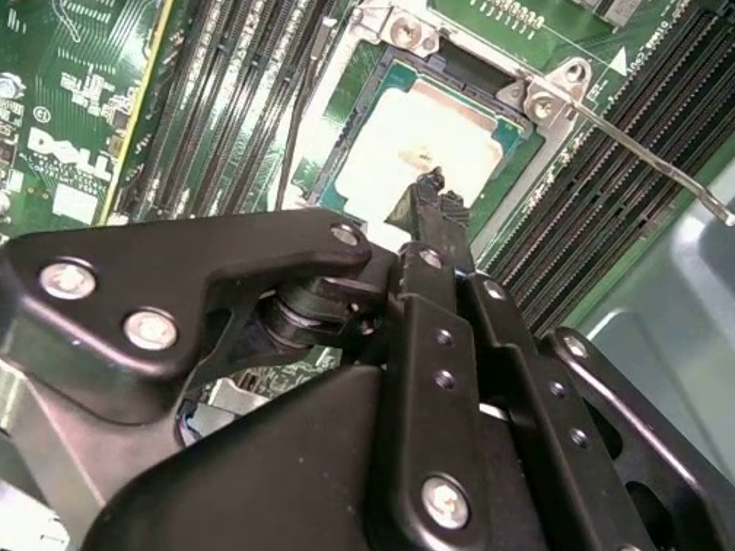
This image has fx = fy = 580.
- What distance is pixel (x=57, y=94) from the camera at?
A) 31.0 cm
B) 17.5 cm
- B)
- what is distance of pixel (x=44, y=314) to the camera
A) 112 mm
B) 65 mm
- B)
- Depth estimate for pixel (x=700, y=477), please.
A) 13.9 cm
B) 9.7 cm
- B)
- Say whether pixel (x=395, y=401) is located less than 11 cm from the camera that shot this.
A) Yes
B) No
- A)
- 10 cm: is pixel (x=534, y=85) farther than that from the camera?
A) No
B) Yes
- B)
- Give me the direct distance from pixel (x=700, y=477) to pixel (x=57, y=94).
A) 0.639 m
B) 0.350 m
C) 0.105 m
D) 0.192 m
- D)
